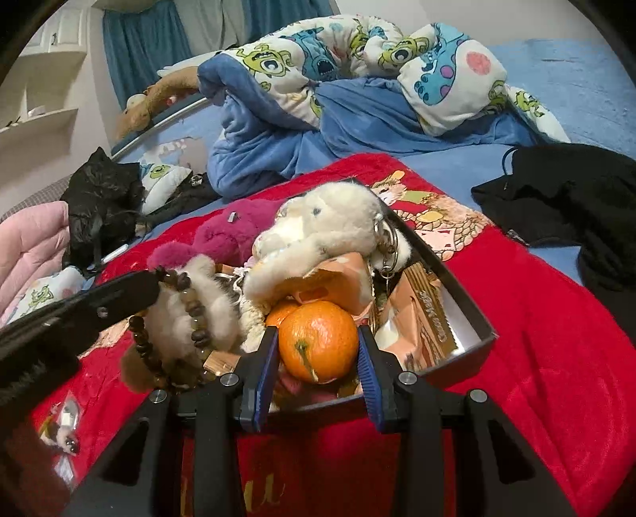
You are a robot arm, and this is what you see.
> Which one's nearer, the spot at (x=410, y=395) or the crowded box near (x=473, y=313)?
The spot at (x=410, y=395), it seems.
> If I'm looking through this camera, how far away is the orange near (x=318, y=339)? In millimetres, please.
It's roughly 101 millimetres from the lens.
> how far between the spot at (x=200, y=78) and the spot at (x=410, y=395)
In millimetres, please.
Straight line: 979 millimetres.
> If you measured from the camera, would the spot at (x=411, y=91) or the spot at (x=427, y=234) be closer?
The spot at (x=427, y=234) sits closer.
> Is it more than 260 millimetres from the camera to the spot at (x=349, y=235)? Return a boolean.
False
